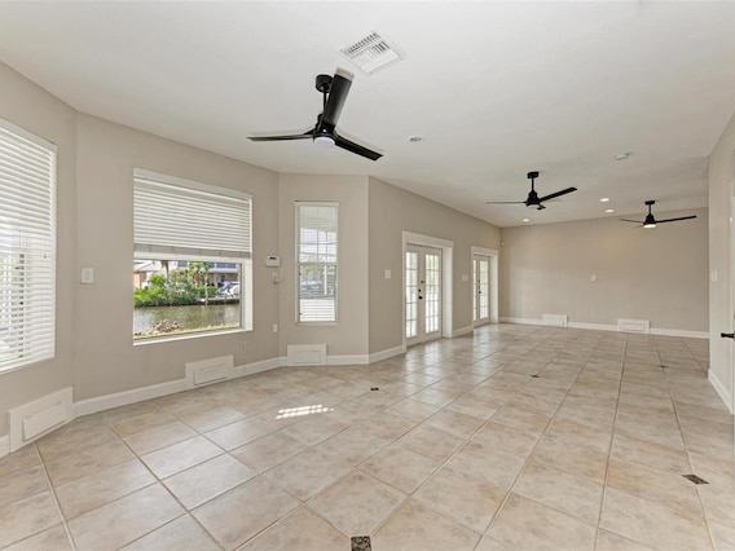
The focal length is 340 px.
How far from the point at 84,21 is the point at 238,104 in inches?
45.2

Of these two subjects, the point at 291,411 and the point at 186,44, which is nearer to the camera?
the point at 186,44

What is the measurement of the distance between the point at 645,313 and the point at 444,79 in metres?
8.31

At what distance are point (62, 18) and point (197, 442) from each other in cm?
309

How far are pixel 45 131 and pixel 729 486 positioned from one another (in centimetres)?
580

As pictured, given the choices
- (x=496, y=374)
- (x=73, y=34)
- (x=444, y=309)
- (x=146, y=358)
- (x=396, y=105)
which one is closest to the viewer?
(x=73, y=34)

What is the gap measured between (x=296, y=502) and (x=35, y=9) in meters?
3.40

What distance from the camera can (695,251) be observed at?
7409 mm

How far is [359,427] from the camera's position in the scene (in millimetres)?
2997

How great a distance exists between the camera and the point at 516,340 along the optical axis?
23.2 feet

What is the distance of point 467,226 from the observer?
8.28 metres

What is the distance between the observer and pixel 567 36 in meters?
2.22

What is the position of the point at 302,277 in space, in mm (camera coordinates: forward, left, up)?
(5176, 1001, -28)

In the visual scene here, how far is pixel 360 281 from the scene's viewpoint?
205 inches

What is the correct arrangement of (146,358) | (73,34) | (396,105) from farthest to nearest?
(146,358), (396,105), (73,34)

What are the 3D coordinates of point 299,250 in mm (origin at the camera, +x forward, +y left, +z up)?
(5161, 1037, 388)

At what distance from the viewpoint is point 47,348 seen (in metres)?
3.01

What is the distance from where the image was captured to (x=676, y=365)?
5056 mm

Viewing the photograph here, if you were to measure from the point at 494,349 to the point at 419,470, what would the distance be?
4335mm

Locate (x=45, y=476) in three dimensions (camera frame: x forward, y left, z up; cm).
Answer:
(230, 217, -136)

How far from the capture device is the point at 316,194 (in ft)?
16.9

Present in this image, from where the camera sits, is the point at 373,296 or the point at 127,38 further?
the point at 373,296

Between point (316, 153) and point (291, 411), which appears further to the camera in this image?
point (316, 153)
